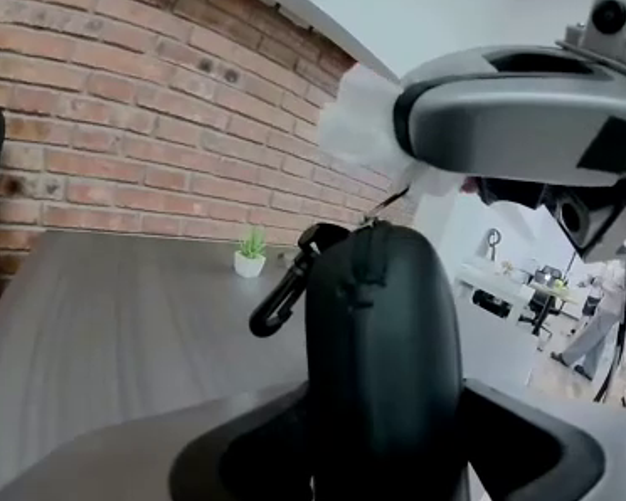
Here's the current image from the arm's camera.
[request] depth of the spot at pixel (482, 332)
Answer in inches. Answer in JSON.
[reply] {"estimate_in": 23.6}
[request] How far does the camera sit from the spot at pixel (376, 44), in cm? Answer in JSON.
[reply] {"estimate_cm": 64.0}
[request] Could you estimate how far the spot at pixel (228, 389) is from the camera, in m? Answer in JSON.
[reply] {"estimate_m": 0.285}
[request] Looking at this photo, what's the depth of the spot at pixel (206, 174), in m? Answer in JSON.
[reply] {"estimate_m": 0.688}
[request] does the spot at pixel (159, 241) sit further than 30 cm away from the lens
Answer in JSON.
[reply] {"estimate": true}
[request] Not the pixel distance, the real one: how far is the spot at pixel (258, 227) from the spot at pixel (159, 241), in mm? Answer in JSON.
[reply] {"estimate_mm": 292}
